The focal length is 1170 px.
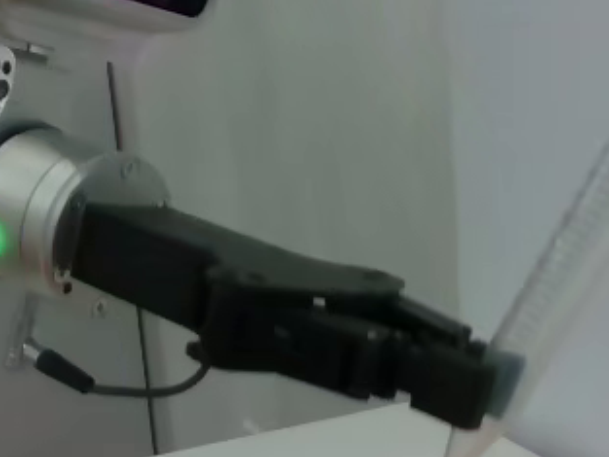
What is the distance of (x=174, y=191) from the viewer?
1954 millimetres

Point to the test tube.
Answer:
(573, 265)

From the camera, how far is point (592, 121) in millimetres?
715

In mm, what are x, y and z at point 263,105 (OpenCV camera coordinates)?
(-55, -164, 1573)

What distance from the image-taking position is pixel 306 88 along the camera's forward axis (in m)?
1.450

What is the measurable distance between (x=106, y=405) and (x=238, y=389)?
1.753ft

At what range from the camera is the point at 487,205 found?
829mm

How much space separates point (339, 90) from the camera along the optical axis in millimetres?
1372

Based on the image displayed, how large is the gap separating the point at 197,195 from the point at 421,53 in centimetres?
73.3

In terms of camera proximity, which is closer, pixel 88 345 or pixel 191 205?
pixel 191 205

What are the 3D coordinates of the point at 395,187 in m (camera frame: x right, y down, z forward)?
(0.100, -0.045, 1.290)

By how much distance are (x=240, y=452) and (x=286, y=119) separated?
2.416 feet

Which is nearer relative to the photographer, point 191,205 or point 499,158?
point 499,158

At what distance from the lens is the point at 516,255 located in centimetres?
80.8

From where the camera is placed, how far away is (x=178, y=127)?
6.207ft

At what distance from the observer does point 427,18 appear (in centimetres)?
118.4

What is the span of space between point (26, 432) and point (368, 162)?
1.220 m
